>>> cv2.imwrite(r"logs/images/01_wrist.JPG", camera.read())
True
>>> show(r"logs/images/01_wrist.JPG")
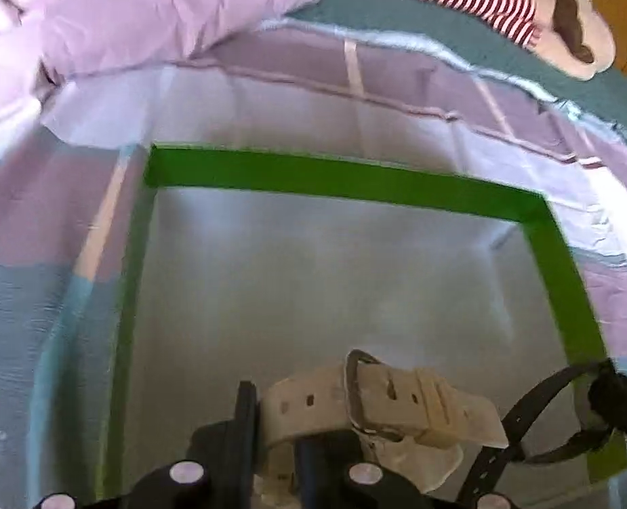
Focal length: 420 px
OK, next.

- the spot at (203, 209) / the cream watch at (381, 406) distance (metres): 0.201
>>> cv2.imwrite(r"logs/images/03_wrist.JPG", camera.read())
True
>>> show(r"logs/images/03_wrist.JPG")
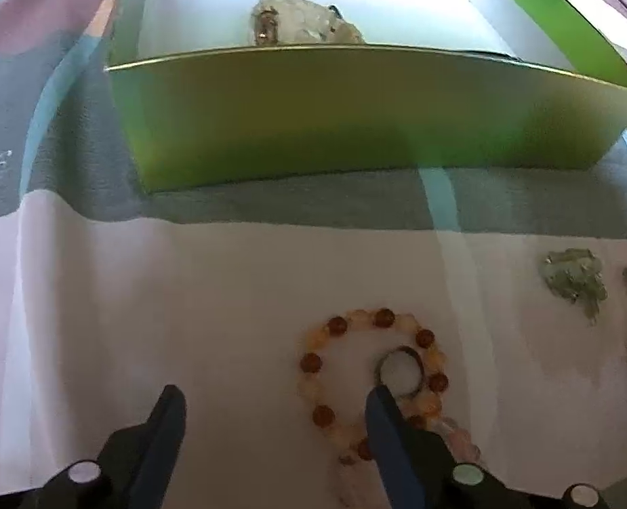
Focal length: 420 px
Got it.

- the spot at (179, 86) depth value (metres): 0.130
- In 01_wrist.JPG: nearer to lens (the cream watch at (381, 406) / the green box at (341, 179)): cream watch
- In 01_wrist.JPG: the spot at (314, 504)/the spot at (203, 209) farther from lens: spot at (203, 209)
